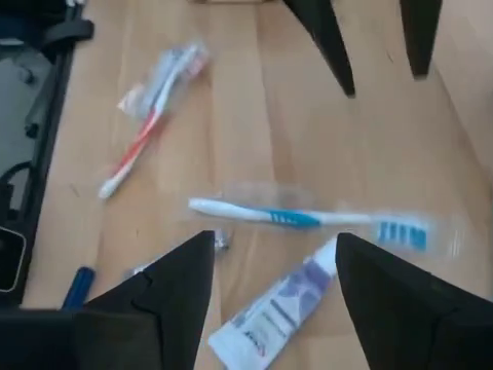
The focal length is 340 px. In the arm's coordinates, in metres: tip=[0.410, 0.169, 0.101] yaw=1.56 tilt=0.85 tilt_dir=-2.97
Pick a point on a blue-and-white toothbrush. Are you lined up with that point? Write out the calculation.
Blue-and-white toothbrush: pixel (310, 218)
Going straight down, the gripper lands at: (302, 292)
Error right in the picture ≈ 0.007 m
Error up in the picture ≈ 0.048 m
Picture right, in the arm's axes = (cos(yaw), sin(yaw)) = (cos(1.56), sin(1.56)) = (0.011, 1.000)
Picture up, in the arm's axes = (-sin(yaw), cos(yaw)) = (-1.000, 0.011)
Move = error right × picture right + error up × picture up = 0.007 × (0.011, 1.000) + 0.048 × (-1.000, 0.011) = (-0.048, 0.008) m
New position = tip + move = (0.410, 0.169) + (-0.048, 0.008) = (0.362, 0.177) m
Distance to move = √((-0.048)² + 0.008²) = 0.049 m
Lined up (within 0.02 m)? 0.049 ≥ 0.02, so no
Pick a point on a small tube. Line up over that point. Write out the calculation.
Small tube: pixel (269, 315)
Going straight down, the gripper lands at: (302, 292)
Error right in the picture ≈ -0.021 m
Error up in the picture ≈ -0.011 m
Picture right, in the arm's axes = (cos(yaw), sin(yaw)) = (cos(1.56), sin(1.56)) = (0.011, 1.000)
Picture up, in the arm's axes = (-sin(yaw), cos(yaw)) = (-1.000, 0.011)
Move = error right × picture right + error up × picture up = -0.021 × (0.011, 1.000) + (-0.011) × (-1.000, 0.011) = (0.011, -0.021) m
New position = tip + move = (0.410, 0.169) + (0.011, -0.021) = (0.421, 0.148) m
Distance to move = √(0.011² + (-0.021)²) = 0.024 m
Already lined up (within 0.02 m)? 0.024 ≥ 0.02, so no
